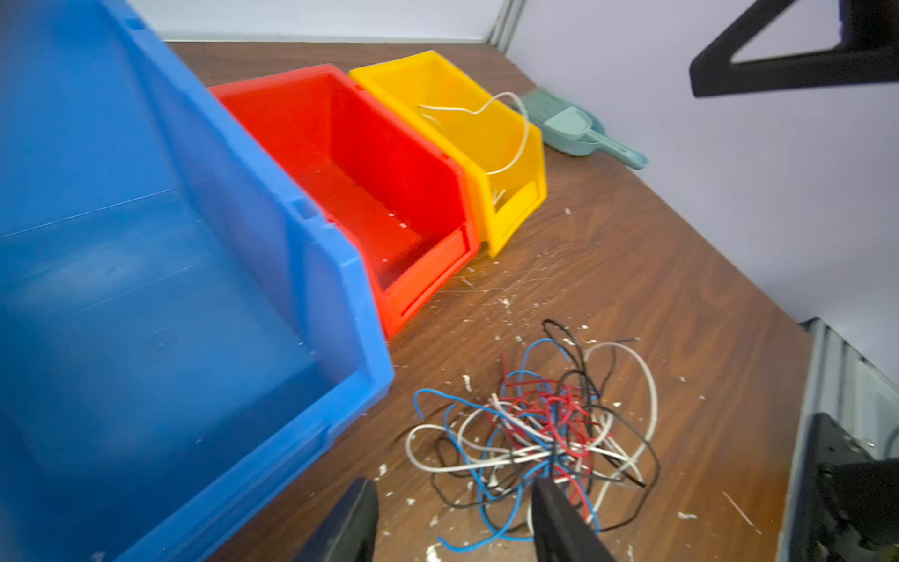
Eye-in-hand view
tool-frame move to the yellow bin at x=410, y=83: 1.6 in to the left / 5.2 in up / 12.6 in forward
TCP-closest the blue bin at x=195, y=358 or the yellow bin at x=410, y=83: the blue bin
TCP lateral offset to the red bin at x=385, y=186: 2.4 in to the left
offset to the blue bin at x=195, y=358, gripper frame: 6.1 in to the left / 1.0 in down / 3.8 in forward
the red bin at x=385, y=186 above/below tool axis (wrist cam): 1.9 in up
